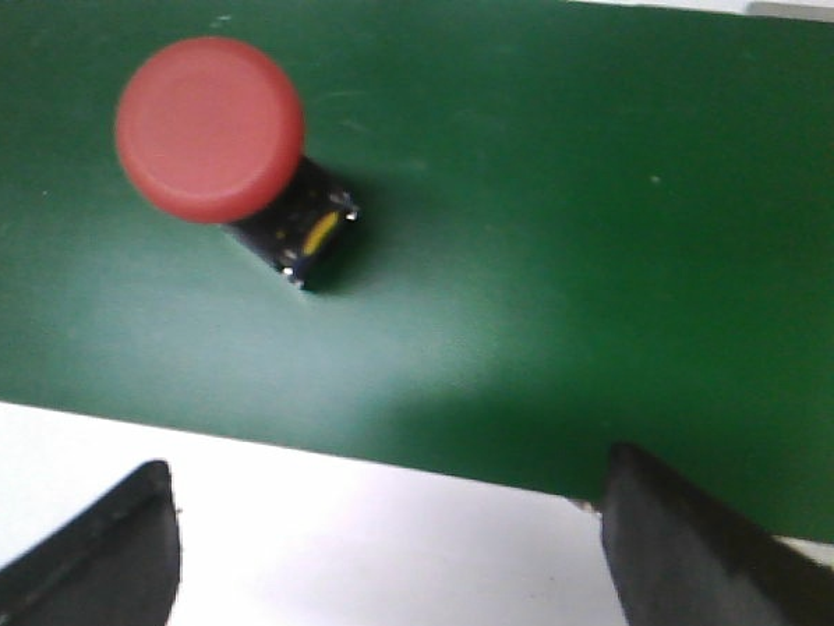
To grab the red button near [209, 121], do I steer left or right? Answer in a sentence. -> The answer is left.
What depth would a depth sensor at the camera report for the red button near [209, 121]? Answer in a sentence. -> I'd estimate 0.129 m.
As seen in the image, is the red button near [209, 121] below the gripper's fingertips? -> No.
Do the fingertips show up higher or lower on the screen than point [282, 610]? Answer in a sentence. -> In the shot, the fingertips appear higher than point [282, 610].
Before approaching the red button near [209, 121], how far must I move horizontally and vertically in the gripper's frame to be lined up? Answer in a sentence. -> Go 0.036 m to the left and 0.060 m up.
